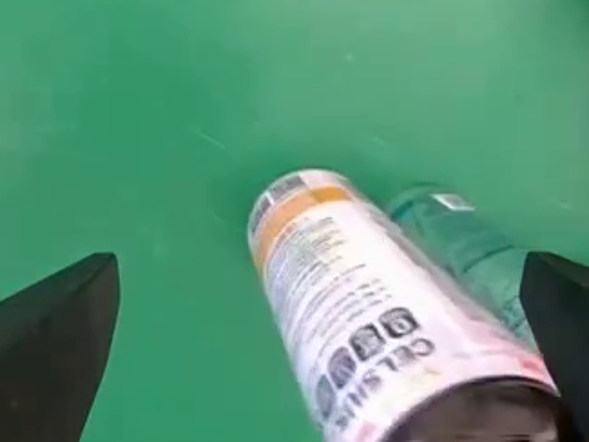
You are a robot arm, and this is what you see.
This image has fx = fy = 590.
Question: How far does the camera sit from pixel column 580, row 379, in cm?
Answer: I'd say 9.2 centimetres.

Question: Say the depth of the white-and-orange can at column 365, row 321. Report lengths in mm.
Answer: It's about 168 millimetres away.

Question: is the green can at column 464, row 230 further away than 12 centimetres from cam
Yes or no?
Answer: Yes

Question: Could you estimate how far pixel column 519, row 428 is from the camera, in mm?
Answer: Close to 144 millimetres.

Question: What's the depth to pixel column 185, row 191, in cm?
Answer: It's 26.7 centimetres away.

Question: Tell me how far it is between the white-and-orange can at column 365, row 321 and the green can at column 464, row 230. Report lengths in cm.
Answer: My estimate is 10.9 centimetres.

